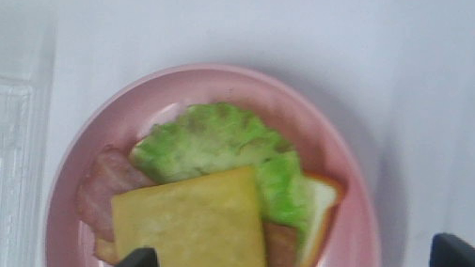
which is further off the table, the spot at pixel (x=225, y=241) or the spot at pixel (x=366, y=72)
The spot at pixel (x=225, y=241).

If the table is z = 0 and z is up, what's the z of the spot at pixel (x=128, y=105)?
Approximately 2.4 cm.

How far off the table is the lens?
Approximately 26.7 cm.

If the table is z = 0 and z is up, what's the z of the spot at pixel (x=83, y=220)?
Approximately 2.0 cm.

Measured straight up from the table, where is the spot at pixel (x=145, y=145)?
Approximately 2.5 cm.

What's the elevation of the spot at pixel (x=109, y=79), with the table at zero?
Approximately 0.0 cm.

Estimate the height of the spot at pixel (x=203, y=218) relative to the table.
Approximately 3.6 cm.

